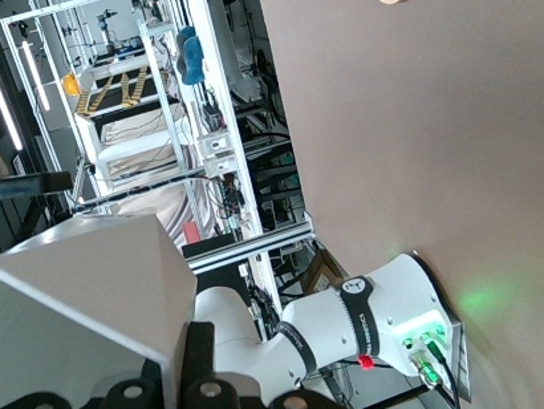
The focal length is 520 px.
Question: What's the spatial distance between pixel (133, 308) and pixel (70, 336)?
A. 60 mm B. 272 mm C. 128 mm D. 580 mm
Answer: A

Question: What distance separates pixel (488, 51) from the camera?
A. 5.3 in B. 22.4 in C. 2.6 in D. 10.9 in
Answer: B

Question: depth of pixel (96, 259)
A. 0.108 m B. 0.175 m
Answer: B

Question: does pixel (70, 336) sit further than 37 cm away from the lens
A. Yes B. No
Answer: B

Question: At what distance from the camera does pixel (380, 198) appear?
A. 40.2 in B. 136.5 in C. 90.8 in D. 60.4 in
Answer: A

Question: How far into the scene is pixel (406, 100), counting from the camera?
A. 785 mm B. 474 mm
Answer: A

